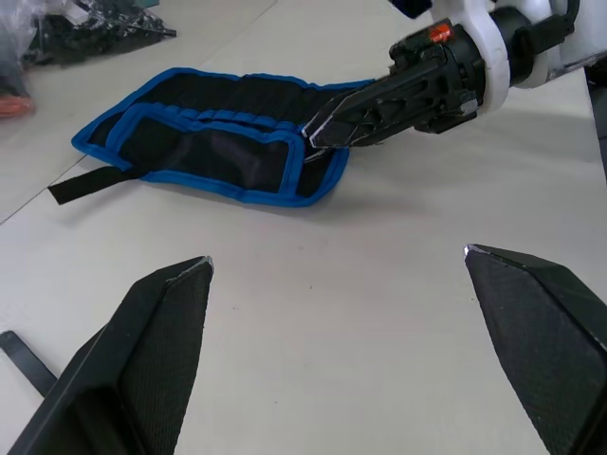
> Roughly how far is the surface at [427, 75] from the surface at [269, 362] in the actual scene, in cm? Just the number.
17.6
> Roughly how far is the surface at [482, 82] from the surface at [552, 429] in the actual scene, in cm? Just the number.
19.2
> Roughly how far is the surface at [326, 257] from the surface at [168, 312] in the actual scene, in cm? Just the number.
16.3
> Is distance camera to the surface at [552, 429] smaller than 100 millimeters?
yes
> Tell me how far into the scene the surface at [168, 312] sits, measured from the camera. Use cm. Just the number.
7.2
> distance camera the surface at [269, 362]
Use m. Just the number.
0.191
